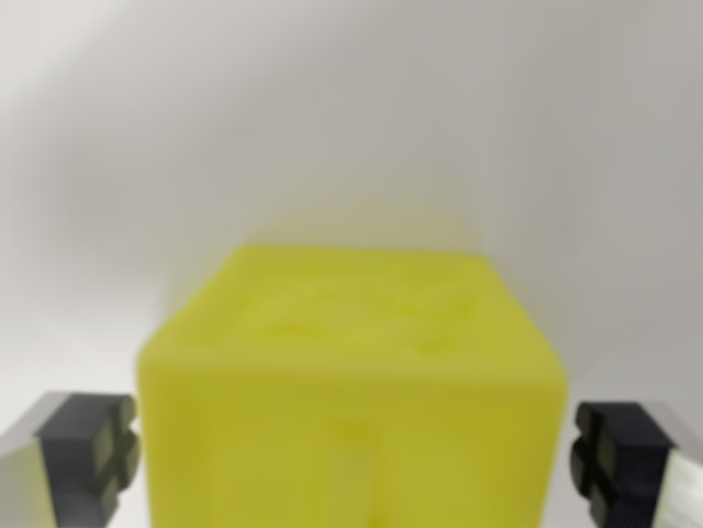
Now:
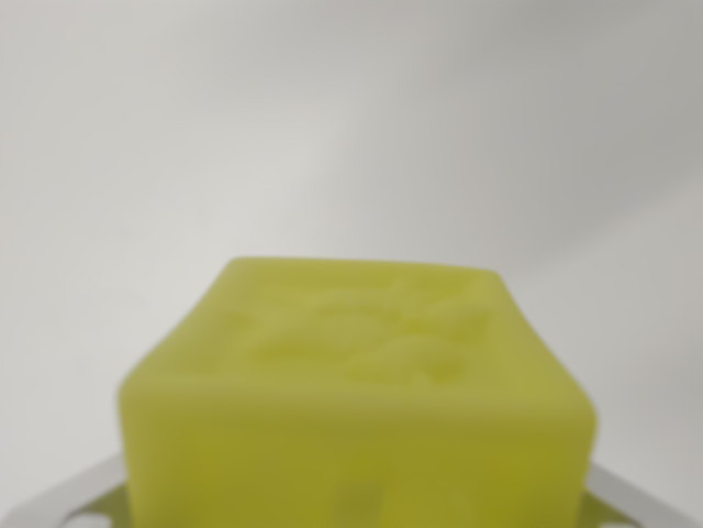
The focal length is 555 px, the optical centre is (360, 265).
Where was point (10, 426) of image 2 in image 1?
out of view
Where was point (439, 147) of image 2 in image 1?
[584, 251]
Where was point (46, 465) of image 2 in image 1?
out of view
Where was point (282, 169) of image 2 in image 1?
[126, 313]
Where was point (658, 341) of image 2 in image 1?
out of view
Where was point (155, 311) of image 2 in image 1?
out of view
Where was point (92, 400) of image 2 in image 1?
out of view
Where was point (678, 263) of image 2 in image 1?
out of view
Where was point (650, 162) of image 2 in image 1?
out of view
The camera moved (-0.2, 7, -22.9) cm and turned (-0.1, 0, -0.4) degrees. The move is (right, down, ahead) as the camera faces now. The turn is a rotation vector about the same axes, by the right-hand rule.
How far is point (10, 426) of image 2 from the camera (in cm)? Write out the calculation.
Match in image 1: out of view, so can't triangulate
Depth ≈ 41.0 cm
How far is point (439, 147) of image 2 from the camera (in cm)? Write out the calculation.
Match in image 1: (584, 251)
Lens distortion: small
With the camera's turn undone = (584, 251) rotated by (0.1, 0, 0.4) degrees = (584, 252)
Parallax in x = 584 - 439 = 145 px
Pixels from centre = 584 - 360 = 224 px
Depth = (focal length × move right - pixels from centre × move ahead) / parallax = (555 × (-0.2) - 224 × (-22.9)) / 145 = (-111 - (-5129.6)) / 145 = 5018.6 / 145 = 34.6 cm
